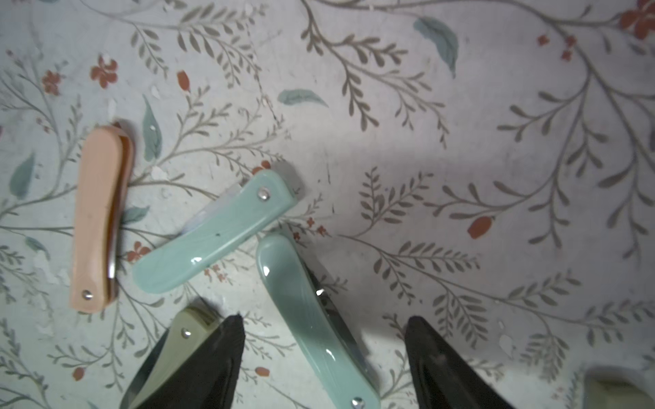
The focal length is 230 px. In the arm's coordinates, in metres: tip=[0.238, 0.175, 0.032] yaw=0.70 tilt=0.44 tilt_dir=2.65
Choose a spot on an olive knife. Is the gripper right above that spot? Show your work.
Olive knife: at (181, 340)
Where the gripper would land: (333, 304)
Gap right in the image ≈ -0.081 m
Gap up in the image ≈ -0.022 m
Image right, in the arm's axes = (cos(yaw), sin(yaw)) = (cos(0.70), sin(0.70)) = (0.765, 0.644)
Image up, in the arm's axes = (-sin(yaw), cos(yaw)) = (-0.644, 0.765)
Move = gap right × image right + gap up × image up = -0.081 × (0.765, 0.644) + (-0.022) × (-0.644, 0.765) = (-0.048, -0.069) m
Target = tip + move = (0.238, 0.175) + (-0.048, -0.069) = (0.190, 0.106) m
Distance to move = √((-0.048)² + (-0.069)²) = 0.084 m
Lined up (within 0.02 m)? 0.084 ≥ 0.02, so no
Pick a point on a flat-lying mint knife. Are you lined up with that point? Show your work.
Flat-lying mint knife: at (309, 311)
Where the gripper would land: (333, 304)
Gap right in the image ≈ -0.011 m
Gap up in the image ≈ 0.000 m
Image right, in the arm's axes = (cos(yaw), sin(yaw)) = (cos(0.70), sin(0.70)) = (0.765, 0.644)
Image up, in the arm's axes = (-sin(yaw), cos(yaw)) = (-0.644, 0.765)
Move = gap right × image right + gap up × image up = -0.011 × (0.765, 0.644) + 0.000 × (-0.644, 0.765) = (-0.008, -0.007) m
Target = tip + move = (0.238, 0.175) + (-0.008, -0.007) = (0.230, 0.168) m
Distance to move = √((-0.008)² + (-0.007)²) = 0.011 m
Lined up (within 0.02 m)? 0.011 < 0.02, so yes
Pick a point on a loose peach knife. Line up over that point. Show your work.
Loose peach knife: at (97, 219)
Where the gripper would land: (333, 304)
Gap right in the image ≈ -0.127 m
Gap up in the image ≈ 0.038 m
Image right, in the arm's axes = (cos(yaw), sin(yaw)) = (cos(0.70), sin(0.70)) = (0.765, 0.644)
Image up, in the arm's axes = (-sin(yaw), cos(yaw)) = (-0.644, 0.765)
Move = gap right × image right + gap up × image up = -0.127 × (0.765, 0.644) + 0.038 × (-0.644, 0.765) = (-0.122, -0.053) m
Target = tip + move = (0.238, 0.175) + (-0.122, -0.053) = (0.116, 0.122) m
Distance to move = √((-0.122)² + (-0.053)²) = 0.133 m
Lined up before moving (within 0.02 m)? 0.133 ≥ 0.02, so no
